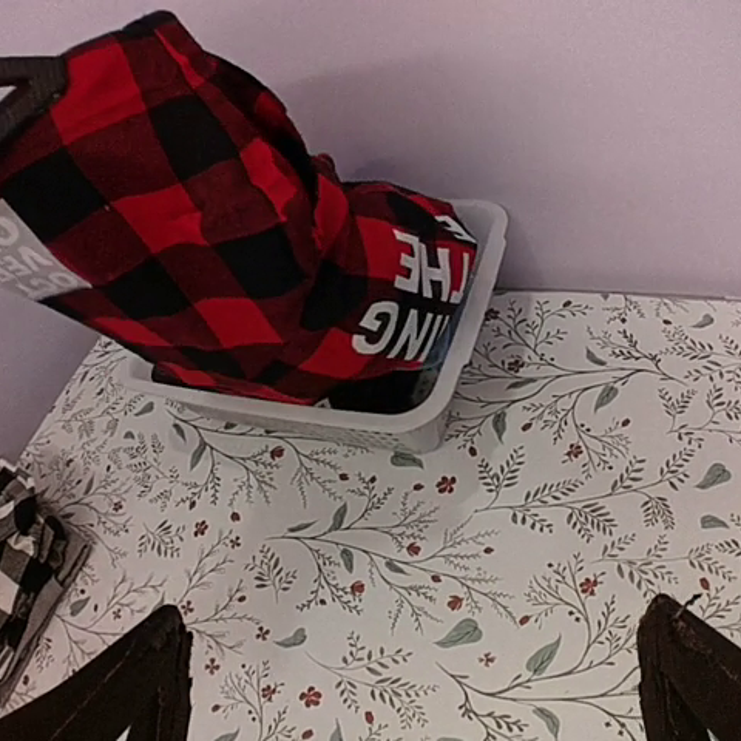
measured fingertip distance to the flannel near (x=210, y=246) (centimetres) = 20.7
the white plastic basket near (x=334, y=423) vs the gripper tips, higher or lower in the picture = higher
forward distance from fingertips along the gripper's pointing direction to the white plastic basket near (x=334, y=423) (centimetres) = 24.8
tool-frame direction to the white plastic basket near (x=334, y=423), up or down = down
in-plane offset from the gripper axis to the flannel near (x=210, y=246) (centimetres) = left: 9.6, up: 3.9
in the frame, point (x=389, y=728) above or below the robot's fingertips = below
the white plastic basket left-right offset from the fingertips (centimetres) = left: 5.1
